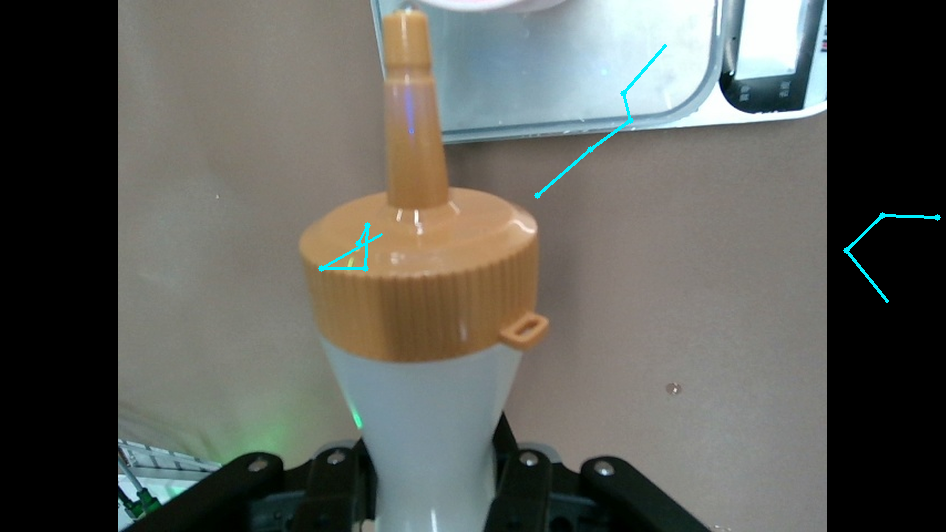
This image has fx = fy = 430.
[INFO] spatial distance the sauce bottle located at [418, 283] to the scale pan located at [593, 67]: 13.9 centimetres
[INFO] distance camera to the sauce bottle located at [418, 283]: 8.7 centimetres
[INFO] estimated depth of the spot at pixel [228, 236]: 32.7 centimetres
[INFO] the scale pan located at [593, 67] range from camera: 17.8 centimetres
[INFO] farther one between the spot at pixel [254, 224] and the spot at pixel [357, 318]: the spot at pixel [254, 224]
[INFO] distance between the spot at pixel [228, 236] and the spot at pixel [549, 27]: 27.7 centimetres
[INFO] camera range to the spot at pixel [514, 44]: 18.2 centimetres
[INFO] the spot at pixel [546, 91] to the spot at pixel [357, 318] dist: 14.6 centimetres
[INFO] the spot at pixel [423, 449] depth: 10.2 centimetres
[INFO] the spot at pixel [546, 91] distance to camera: 18.7 centimetres
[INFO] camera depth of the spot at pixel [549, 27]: 17.6 centimetres
